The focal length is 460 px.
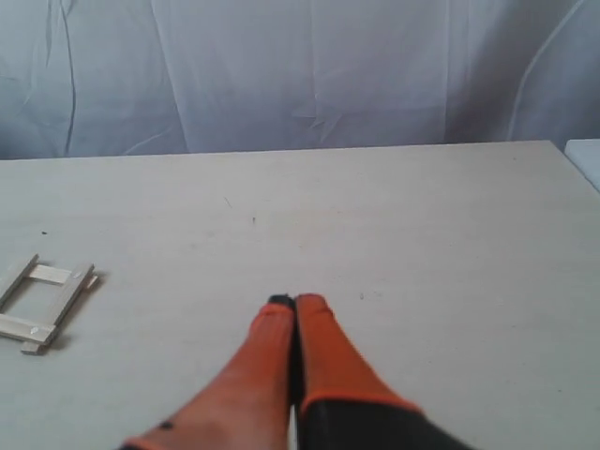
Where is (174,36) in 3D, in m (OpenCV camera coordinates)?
(-0.195, -0.268, 0.734)

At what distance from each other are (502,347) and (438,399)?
8.5 cm

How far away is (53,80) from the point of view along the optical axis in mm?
796

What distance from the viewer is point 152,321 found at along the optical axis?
1.514ft

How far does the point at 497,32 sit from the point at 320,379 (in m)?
0.75

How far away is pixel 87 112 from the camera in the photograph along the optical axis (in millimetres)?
834

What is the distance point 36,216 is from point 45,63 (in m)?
0.31

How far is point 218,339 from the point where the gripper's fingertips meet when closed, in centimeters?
34.1

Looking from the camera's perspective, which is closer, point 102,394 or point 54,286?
point 102,394

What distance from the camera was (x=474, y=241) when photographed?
21.05 inches

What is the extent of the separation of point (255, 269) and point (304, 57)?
38.9 centimetres

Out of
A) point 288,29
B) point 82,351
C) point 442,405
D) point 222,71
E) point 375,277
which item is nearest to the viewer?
point 442,405

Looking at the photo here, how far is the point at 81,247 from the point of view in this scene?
560 millimetres

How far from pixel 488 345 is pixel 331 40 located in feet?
1.65

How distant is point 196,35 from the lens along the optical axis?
0.73 meters

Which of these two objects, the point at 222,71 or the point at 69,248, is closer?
the point at 69,248

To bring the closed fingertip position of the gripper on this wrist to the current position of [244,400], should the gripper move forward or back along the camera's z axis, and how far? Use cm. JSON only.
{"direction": "back", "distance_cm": 5.0}

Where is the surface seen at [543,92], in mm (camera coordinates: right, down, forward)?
(395, -183, 753)

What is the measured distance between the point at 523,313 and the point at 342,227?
0.21 meters

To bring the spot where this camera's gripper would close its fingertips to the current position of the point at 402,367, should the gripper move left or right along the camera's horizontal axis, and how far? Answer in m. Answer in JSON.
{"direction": "right", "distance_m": 0.092}

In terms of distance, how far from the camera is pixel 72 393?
40.1cm

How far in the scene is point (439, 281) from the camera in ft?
1.59

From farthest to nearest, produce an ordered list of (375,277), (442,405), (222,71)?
(222,71) → (375,277) → (442,405)

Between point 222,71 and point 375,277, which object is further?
point 222,71

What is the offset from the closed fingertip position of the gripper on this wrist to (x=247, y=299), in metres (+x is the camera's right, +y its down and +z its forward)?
(-0.053, 0.065, 0.358)

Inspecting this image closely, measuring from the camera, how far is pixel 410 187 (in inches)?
24.81

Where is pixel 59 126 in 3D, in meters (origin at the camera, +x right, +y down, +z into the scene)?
(-0.438, -0.147, 0.855)
